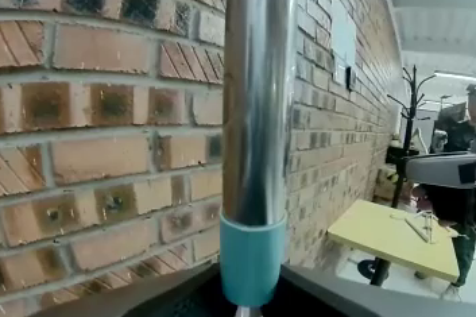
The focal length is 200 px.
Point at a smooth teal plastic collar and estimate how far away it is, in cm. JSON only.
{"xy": [251, 258], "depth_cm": 7.0}
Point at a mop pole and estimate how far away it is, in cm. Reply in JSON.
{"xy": [259, 31], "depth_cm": 5.2}
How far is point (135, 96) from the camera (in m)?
0.220
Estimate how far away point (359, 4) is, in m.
0.729
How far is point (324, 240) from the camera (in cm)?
92.9
